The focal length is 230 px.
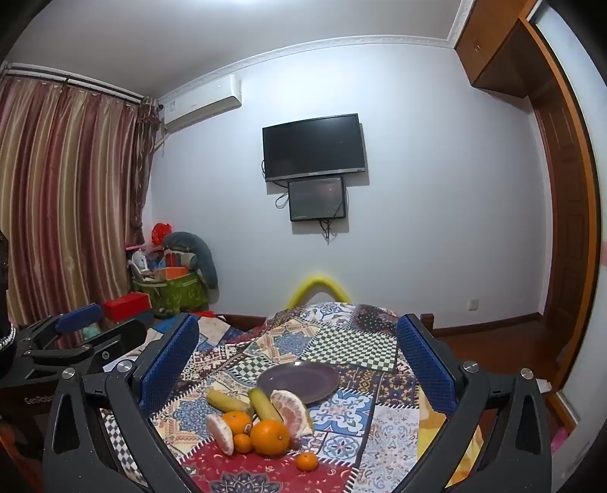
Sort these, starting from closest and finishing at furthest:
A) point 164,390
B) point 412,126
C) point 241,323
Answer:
point 164,390 < point 241,323 < point 412,126

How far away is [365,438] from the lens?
11.63 inches

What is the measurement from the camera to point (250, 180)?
5.763ft

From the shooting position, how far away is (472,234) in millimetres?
1362

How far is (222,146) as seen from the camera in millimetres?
1783

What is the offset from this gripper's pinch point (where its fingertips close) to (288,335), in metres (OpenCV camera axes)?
(-0.028, 0.244, 0.625)

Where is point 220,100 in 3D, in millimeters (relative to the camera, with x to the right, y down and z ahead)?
(-637, -1264, 1593)

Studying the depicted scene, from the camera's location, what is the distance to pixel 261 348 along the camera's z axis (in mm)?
683

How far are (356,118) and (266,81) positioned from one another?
0.87 meters

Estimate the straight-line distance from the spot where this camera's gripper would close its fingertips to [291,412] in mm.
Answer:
351

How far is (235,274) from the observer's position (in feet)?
6.21

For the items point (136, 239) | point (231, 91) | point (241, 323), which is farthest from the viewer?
point (136, 239)

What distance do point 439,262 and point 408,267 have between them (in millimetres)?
249

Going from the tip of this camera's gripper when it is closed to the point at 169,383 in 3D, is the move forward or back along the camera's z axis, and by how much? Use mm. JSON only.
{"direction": "back", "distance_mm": 54}

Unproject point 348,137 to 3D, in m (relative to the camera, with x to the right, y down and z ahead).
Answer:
(0.357, -0.778, 1.447)

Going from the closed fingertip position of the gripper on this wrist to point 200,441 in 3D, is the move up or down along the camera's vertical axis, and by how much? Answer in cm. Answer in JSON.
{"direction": "down", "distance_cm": 29.7}

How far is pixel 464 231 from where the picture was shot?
4.522ft

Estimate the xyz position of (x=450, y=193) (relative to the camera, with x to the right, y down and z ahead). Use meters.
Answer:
(1.092, -0.409, 1.372)

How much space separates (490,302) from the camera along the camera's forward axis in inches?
54.20

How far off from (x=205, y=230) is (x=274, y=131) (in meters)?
1.01

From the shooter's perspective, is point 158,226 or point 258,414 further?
point 158,226

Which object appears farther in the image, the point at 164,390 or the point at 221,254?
the point at 221,254

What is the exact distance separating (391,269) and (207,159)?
5.699ft

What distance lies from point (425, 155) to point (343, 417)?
1649 mm

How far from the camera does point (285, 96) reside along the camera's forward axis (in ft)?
5.19

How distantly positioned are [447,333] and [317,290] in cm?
112.0

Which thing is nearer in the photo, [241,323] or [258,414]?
[258,414]
